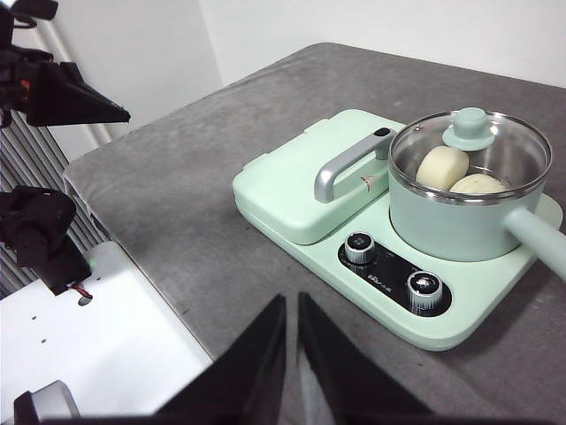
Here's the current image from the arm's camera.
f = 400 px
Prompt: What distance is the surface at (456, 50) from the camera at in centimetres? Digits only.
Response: 87.2

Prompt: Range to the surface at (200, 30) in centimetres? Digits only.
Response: 157.2

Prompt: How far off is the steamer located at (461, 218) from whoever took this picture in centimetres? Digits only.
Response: 38.6

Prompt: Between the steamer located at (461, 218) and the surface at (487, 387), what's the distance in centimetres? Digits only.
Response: 16.1

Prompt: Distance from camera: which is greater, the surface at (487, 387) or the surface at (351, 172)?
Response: surface at (351, 172)

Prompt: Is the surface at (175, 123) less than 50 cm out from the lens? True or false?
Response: false

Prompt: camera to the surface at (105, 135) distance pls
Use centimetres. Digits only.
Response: 155.4

